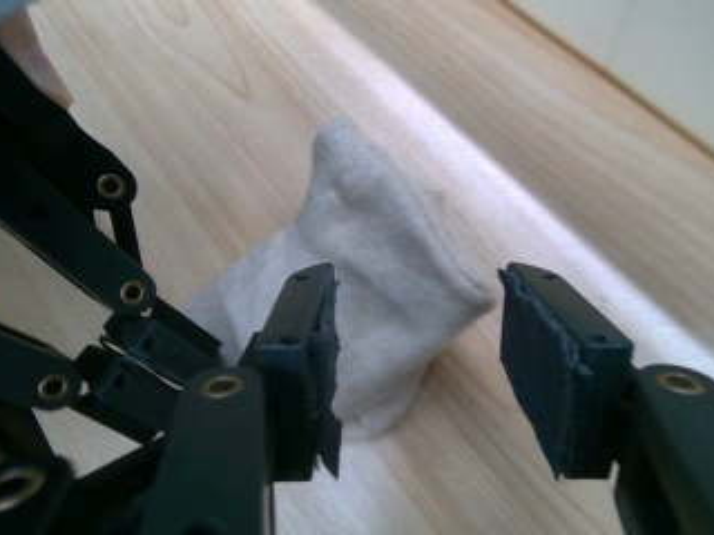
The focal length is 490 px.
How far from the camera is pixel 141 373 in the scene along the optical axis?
0.345 feet

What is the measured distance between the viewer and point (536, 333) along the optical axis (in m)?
0.077

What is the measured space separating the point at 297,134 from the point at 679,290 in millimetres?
128

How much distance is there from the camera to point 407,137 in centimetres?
16.0

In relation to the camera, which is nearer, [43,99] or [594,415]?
[594,415]

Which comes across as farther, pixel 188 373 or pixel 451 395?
pixel 451 395

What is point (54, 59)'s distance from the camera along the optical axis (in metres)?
0.206

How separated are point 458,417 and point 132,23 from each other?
0.199m

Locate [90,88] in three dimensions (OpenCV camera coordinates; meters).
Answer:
(-0.106, -0.072, 0.197)

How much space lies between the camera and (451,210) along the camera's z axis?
0.150 metres

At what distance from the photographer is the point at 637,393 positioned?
6.2 cm

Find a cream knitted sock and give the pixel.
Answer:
(398, 253)

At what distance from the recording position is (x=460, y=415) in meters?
0.133

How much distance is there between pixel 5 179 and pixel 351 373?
0.073 m

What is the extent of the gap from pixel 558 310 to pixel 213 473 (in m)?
0.054

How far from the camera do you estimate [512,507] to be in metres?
0.125

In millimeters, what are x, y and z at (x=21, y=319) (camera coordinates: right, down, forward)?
(-118, 19, 175)

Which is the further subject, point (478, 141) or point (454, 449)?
point (478, 141)
